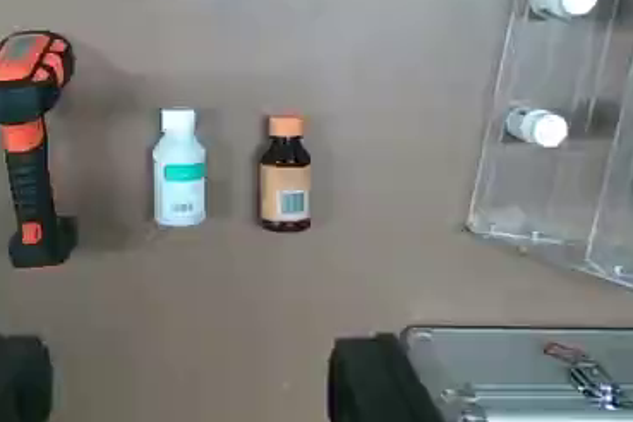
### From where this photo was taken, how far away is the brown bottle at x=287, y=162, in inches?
~22 in.

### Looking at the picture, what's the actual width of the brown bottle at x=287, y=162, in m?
~0.04 m.

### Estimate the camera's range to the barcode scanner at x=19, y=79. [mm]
~504 mm.

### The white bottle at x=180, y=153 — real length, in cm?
~10 cm.

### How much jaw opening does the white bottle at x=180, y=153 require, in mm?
~42 mm.

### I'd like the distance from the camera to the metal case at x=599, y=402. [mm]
~499 mm.

